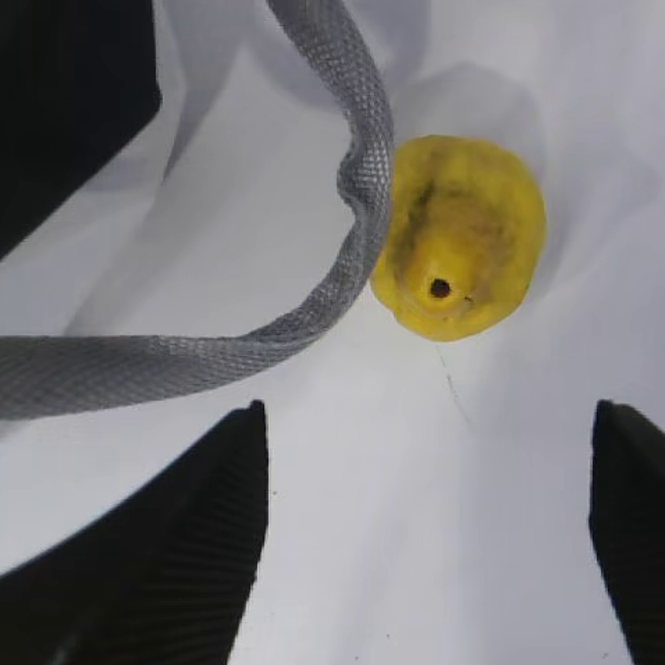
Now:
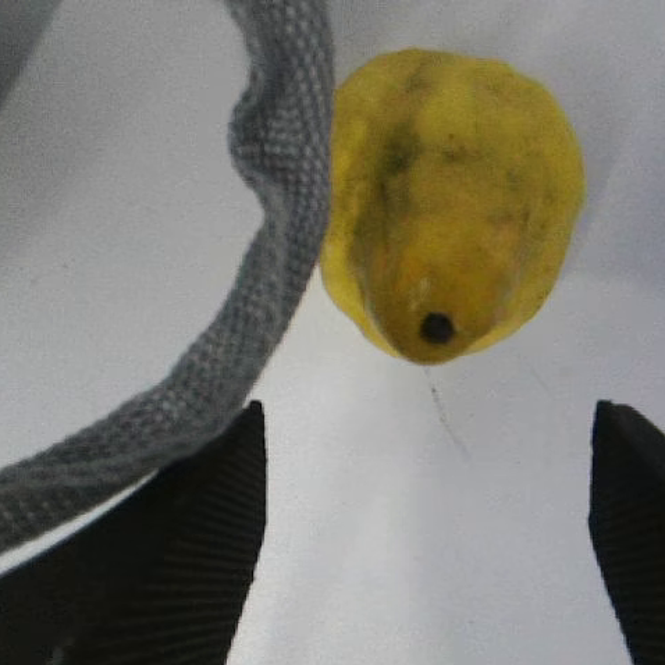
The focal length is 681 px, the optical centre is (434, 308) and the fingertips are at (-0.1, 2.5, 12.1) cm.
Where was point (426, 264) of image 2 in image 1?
[435, 251]
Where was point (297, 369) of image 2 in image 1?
[351, 353]
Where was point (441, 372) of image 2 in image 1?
[451, 350]
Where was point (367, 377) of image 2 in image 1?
[400, 363]
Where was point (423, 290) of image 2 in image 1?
[432, 265]
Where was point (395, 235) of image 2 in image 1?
[417, 238]
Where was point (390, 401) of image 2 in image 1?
[416, 382]
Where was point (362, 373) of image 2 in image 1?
[394, 358]
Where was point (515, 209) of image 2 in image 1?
[492, 225]
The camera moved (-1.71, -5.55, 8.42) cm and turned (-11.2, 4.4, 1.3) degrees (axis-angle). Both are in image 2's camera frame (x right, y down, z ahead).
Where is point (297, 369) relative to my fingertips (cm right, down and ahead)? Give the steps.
Match in image 1: (351, 353)
Lens distortion: small
Without the rotation = (351, 353) rotated by (11.2, -4.4, -1.3) degrees = (296, 222)
Shift in y = 222 - 369 = -147 px
Pixels from centre = 222 - 308 = -86 px
Depth = (focal length * move down - pixels from centre * move ahead) / shift = (681 * (-5.55) - (-86) * 8.42) / (-147) = (-3779.55 - (-724.12)) / (-147) = -3055.43 / (-147) = 20.8 cm
Right of the camera = (x - centre x) * depth / focal length = (297 - 434) * 20.8 / 681 = -4.2 cm
Down from the camera = (y - centre y) * depth / focal length = (369 - 308) * 20.8 / 681 = 1.9 cm
From the fingertips = (right, down, depth) - fingertips = (-4.2, 1.9, 20.8) - (-0.1, 2.5, 12.1) = (-4.1, -0.6, 8.7) cm
Between the fingers? no
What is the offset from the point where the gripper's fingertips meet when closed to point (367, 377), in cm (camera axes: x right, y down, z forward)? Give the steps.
Match in image 1: (400, 363)
Lens distortion: small
Without the rotation = (400, 363) rotated by (11.2, -4.4, -1.3) degrees = (347, 231)
Shift in y = 231 - 377 = -146 px
Pixels from centre = 231 - 308 = -77 px
Depth = (focal length * move down - pixels from centre * move ahead) / shift = (681 * (-5.55) - (-77) * 8.42) / (-146) = (-3779.55 - (-648.34)) / (-146) = -3131.21 / (-146) = 21.4 cm
Right of the camera = (x - centre x) * depth / focal length = (367 - 434) * 21.4 / 681 = -2.1 cm
Down from the camera = (y - centre y) * depth / focal length = (377 - 308) * 21.4 / 681 = 2.2 cm
From the fingertips = (right, down, depth) - fingertips = (-2.1, 2.2, 21.4) - (-0.1, 2.5, 12.1) = (-2.0, -0.3, 9.3) cm
Between the fingers? no
